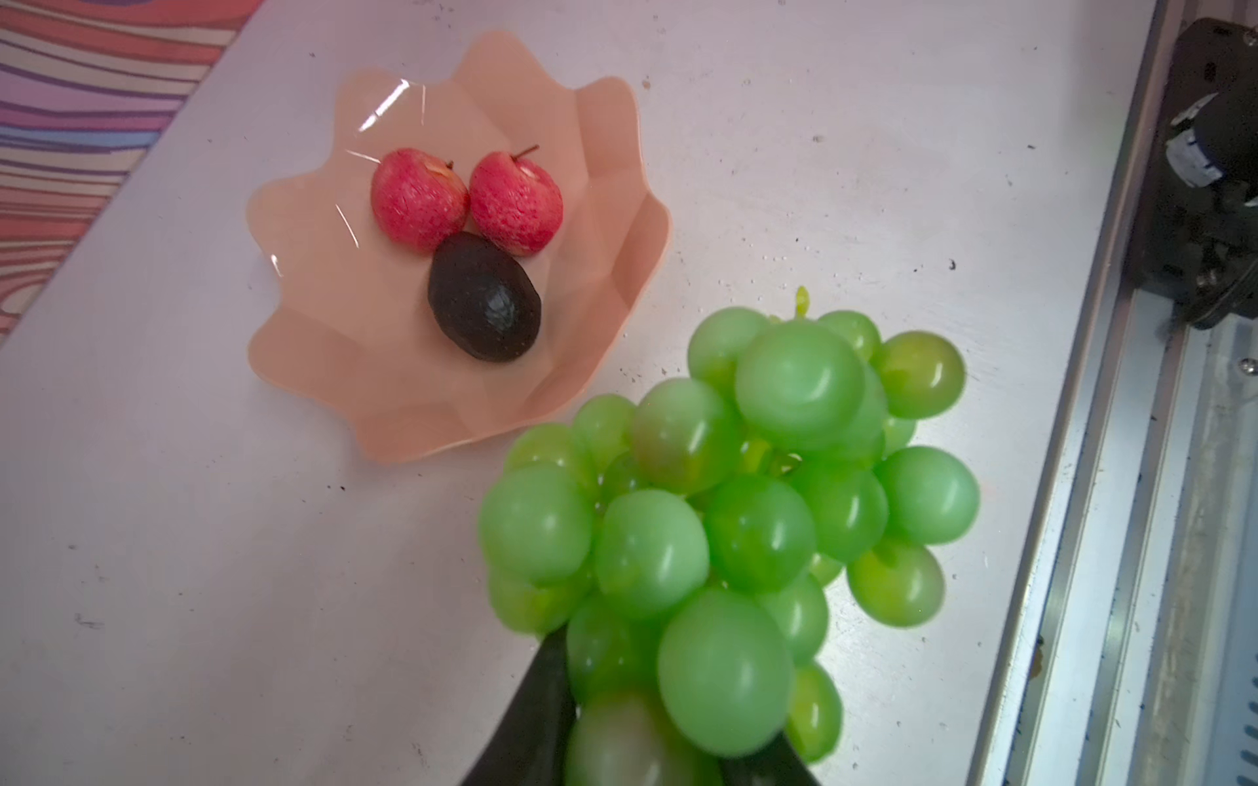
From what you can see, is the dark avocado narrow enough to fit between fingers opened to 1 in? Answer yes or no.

no

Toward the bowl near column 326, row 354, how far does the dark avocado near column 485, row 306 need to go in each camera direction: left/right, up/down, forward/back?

left 4.0 in; down 0.9 in; forward 0.7 in

